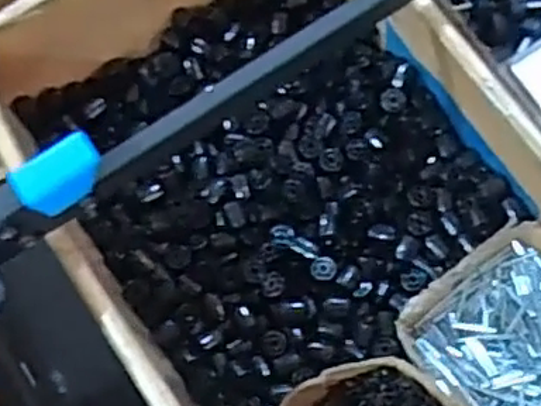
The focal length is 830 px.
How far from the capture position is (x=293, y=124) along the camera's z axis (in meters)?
0.77

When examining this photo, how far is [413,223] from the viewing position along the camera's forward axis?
71.8 centimetres

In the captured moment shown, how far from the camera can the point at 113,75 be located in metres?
0.79

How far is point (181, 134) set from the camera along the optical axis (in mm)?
617

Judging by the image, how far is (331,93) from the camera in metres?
0.77

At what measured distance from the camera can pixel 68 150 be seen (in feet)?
1.79

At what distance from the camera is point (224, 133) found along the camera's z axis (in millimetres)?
766

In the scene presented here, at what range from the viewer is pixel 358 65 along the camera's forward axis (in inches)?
31.65

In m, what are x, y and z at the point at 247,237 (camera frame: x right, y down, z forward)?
(-0.018, 0.032, 0.729)

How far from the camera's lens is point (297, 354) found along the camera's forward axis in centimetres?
69.9

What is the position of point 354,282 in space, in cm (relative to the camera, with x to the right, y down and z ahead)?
(7.5, 7.0, 70.9)

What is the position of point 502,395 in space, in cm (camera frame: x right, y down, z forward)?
(19.3, 15.9, 65.7)
